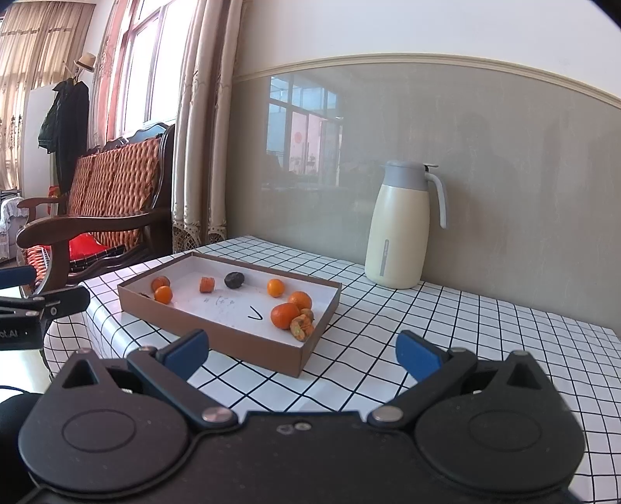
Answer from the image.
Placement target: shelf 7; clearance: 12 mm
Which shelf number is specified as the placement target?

The placement target is shelf 7.

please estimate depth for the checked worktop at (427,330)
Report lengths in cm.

Depth: 45.6 centimeters.

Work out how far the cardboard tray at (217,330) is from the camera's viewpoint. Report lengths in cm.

Close to 35.1 centimeters.

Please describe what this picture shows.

The picture shows a robotic gripper facing a table with a black-and-white grid-patterned covering, on which stand a shallow box holding several small items and a cream jug, with a wooden-framed seat and curtained windows in the background.

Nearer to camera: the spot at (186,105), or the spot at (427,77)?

The closer one is the spot at (427,77).

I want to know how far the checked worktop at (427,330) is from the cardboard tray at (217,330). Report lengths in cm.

It's about 33.8 centimeters.

